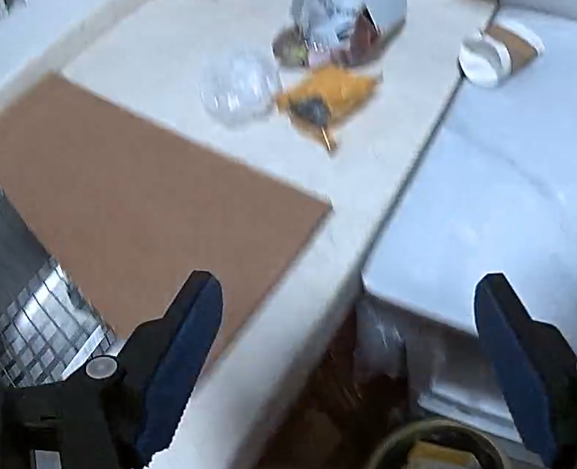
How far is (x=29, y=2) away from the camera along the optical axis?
1.685ft

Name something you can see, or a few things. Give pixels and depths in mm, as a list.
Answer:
- brown paper cup [498, 55]: 353 mm
- brown cardboard sheet [143, 202]: 370 mm
- yellow wrapper [329, 95]: 355 mm

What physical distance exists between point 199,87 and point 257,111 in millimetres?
106

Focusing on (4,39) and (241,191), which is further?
(4,39)

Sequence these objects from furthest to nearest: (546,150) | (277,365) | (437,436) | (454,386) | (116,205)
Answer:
(437,436) > (454,386) > (116,205) > (546,150) > (277,365)

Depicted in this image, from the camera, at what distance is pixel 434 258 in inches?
11.38

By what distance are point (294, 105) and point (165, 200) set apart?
13.7 cm

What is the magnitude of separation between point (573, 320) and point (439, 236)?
0.358ft

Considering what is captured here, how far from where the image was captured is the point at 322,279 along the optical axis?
0.975 feet

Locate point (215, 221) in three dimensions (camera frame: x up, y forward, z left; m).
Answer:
(0.009, 0.338, 0.055)

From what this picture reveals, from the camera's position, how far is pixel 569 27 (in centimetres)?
39.0

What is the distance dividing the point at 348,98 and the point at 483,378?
33.5 centimetres

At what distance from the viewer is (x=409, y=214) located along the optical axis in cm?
31.3

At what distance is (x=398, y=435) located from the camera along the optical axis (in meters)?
0.687

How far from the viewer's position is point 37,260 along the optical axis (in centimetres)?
49.9

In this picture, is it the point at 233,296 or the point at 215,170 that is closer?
the point at 233,296

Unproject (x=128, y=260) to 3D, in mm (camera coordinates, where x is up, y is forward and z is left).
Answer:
(-23, 338, 125)

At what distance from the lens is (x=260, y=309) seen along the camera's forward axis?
0.963 feet
